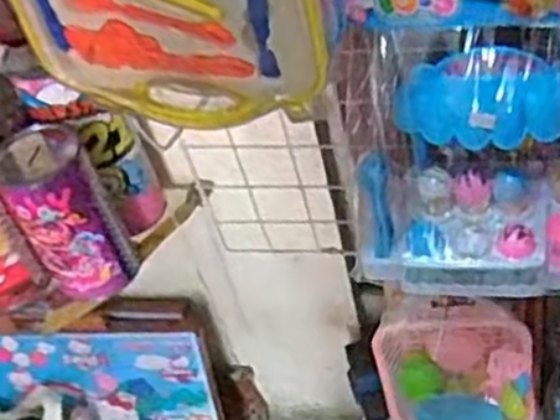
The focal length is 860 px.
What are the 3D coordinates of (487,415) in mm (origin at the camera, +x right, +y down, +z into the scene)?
(257, 255, 1033)

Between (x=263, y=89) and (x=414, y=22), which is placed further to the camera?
(x=414, y=22)

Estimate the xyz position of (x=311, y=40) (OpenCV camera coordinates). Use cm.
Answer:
(2.3, -11.2, 58.6)

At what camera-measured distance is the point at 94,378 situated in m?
1.480

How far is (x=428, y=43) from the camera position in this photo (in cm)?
71.3

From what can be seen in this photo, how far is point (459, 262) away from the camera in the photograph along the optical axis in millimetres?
777

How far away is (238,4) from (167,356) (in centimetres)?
92.4

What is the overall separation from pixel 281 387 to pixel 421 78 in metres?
0.991

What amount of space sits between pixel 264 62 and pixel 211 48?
0.037 m

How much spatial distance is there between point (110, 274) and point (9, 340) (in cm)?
44.5

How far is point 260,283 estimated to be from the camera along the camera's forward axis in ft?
4.847

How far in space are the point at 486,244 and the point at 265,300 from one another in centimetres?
77.5

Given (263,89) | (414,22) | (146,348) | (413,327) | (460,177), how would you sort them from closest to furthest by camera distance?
(263,89) → (414,22) → (460,177) → (413,327) → (146,348)

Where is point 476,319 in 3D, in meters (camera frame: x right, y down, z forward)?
(0.218, 0.121, 0.934)

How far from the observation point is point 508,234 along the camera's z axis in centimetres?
75.9

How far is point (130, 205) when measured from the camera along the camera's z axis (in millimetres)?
1174

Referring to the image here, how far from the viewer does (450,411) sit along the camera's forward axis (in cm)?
103.7

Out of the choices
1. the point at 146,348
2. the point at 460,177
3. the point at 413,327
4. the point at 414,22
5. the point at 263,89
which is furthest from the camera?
the point at 146,348

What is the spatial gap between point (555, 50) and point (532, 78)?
31mm

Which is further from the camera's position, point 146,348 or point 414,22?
point 146,348

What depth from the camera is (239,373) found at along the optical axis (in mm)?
1604

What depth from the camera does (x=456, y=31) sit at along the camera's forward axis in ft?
2.313
